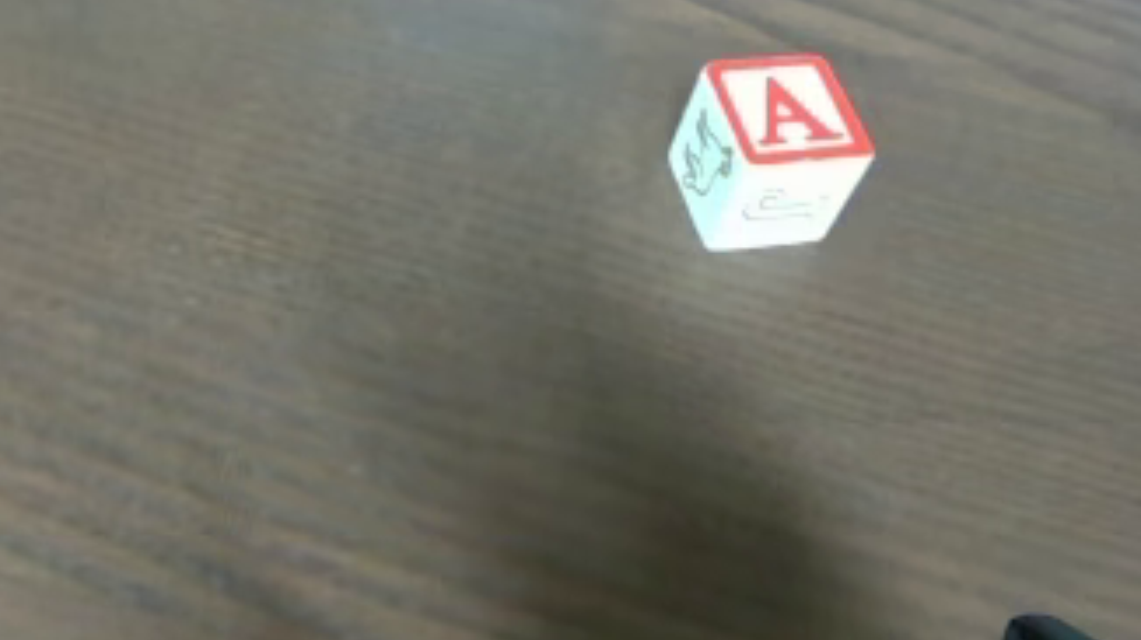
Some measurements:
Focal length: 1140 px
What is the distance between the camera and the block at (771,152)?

About 23.1 centimetres.

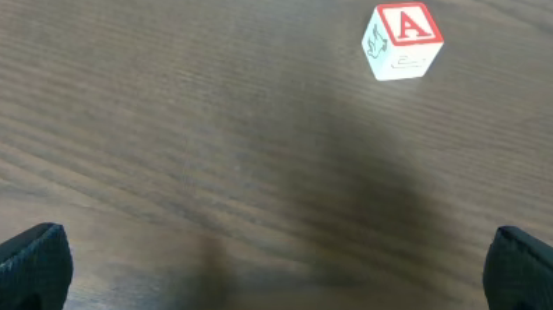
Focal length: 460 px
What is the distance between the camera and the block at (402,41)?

About 23.2 centimetres.

